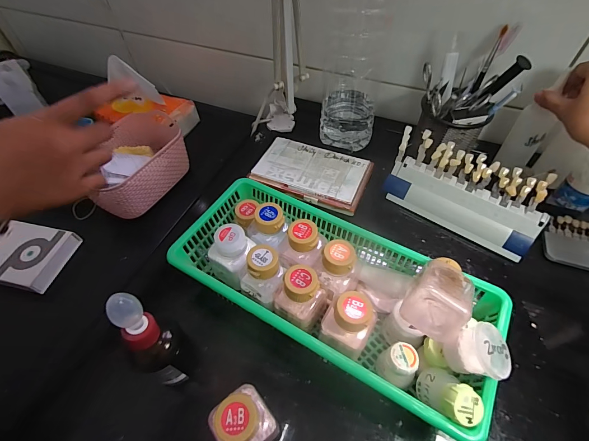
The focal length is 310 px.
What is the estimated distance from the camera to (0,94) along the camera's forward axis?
57.3 cm

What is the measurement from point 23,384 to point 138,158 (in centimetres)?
46.5

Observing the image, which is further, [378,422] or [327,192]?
[327,192]

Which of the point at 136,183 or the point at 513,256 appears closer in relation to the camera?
the point at 513,256

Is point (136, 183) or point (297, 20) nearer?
point (297, 20)

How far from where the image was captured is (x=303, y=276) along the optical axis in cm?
26.9

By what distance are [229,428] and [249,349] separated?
4.20 inches

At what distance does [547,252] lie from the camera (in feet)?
1.176

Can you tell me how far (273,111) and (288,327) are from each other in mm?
376

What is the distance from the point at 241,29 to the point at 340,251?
33.34 inches

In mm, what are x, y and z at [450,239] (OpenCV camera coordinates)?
(189, 23, 377)

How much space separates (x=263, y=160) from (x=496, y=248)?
31.3 cm

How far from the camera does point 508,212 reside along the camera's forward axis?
13.92 inches

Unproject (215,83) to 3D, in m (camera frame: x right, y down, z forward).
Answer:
(-0.208, -0.359, 0.816)

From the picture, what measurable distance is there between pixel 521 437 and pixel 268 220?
284 millimetres

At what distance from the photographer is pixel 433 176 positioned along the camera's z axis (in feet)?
1.270

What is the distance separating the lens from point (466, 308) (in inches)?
8.92

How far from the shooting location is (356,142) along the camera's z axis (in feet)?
1.659

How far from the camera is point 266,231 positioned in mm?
309

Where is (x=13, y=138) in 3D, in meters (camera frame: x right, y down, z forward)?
(-0.209, -0.061, 0.232)

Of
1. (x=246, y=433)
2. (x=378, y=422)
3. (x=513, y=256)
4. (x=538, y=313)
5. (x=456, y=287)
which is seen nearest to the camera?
(x=246, y=433)

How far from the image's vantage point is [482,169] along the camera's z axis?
36.0cm

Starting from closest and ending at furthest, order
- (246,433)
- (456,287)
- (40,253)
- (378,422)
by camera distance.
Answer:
(246,433)
(456,287)
(378,422)
(40,253)
